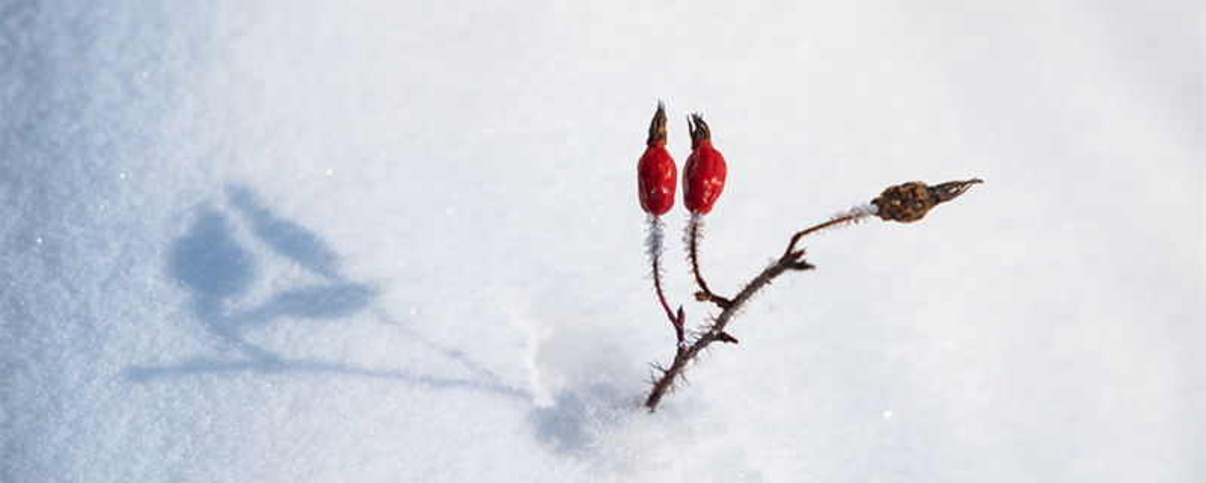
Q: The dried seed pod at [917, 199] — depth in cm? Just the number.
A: 20.0
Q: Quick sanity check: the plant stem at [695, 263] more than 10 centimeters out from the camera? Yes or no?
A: yes
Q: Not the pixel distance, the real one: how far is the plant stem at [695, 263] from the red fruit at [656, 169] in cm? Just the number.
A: 2.8
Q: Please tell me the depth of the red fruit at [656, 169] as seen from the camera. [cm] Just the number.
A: 22.7
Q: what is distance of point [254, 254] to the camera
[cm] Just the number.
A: 31.3
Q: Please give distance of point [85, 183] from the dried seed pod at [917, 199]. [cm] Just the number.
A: 28.8
